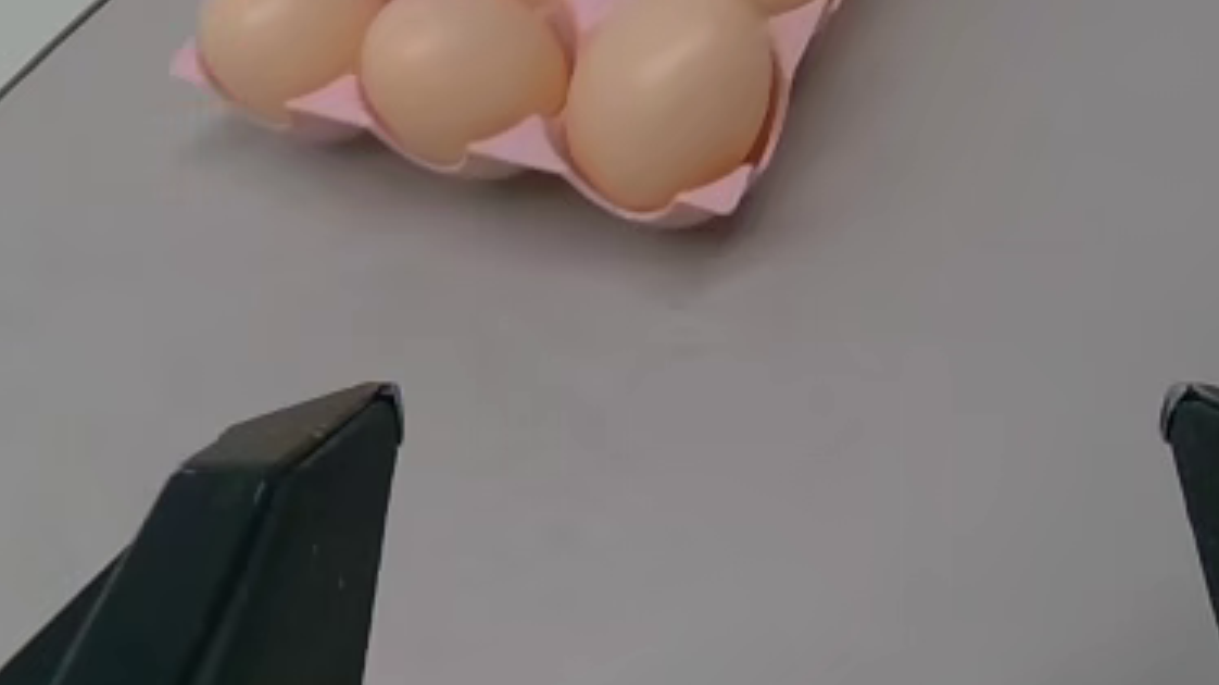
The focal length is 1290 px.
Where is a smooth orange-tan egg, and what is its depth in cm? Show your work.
Position in the image: (457, 60)
Edges: (374, 107), (542, 20)
Size in pixels = √((542 - 374)² + (107 - 20)²) = 189 px
Physical size ≈ 4.0 cm
Distance from the camera = focal length × physical size / size in pixels = 1290 × 4.0 / 189 = 27.3 cm
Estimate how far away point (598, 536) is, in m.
0.23
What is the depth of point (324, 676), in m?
0.08
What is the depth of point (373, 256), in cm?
28.3
